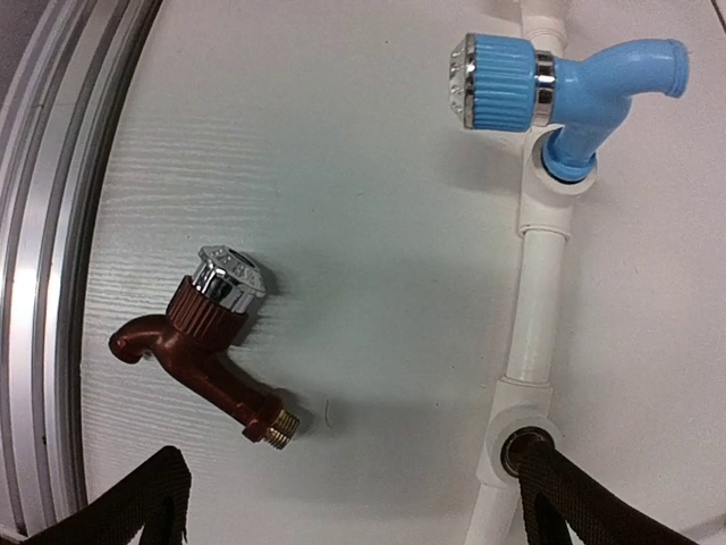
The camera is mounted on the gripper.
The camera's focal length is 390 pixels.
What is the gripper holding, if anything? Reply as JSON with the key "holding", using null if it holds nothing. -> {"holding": null}
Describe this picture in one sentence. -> A brown faucet lies on a pale surface beside a white pipe that has a blue faucet fitted to it and an open socket further down, with black gripper fingers at the bottom edge.
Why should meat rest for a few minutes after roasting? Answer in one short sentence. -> Resting helps the meat keep its juices when it is cut.
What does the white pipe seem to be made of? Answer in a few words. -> White plastic, probably PVC
Could you check which is nearer to the camera, the spot at pixel (655, 139) or the empty socket at (516, 444)? -> the empty socket at (516, 444)
Answer this for the image: the spot at pixel (162, 400) closer to the camera than the light blue faucet at (567, 85)? (Y/N) -> N
